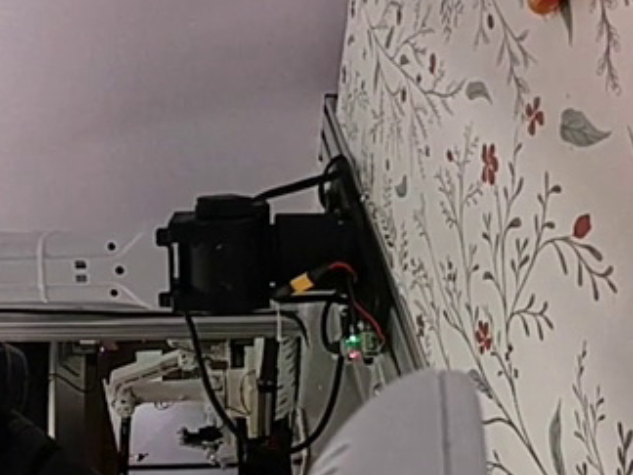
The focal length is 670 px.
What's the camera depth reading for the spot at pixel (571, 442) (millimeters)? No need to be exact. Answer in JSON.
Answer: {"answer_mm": 212}
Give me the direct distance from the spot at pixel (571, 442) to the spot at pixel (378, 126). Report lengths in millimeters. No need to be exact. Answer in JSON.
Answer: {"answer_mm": 312}
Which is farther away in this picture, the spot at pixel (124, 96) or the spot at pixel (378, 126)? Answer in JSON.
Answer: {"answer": "spot at pixel (124, 96)"}
